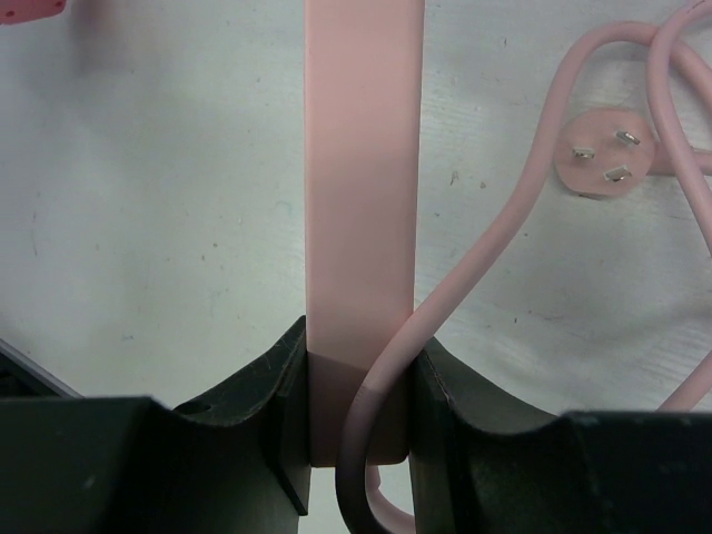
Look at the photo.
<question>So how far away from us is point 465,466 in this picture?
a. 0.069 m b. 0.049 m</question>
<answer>a</answer>
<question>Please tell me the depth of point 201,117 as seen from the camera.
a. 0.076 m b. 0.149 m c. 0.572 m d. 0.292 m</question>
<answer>d</answer>
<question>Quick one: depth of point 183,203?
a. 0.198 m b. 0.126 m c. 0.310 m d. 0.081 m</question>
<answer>c</answer>
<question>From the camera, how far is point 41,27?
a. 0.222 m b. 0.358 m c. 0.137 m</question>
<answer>b</answer>
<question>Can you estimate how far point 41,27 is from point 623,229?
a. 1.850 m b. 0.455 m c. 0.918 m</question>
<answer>b</answer>
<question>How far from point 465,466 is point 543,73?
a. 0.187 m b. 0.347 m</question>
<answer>a</answer>
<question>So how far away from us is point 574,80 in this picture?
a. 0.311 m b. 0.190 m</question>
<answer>b</answer>
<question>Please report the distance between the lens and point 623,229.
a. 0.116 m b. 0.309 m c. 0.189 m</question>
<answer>c</answer>
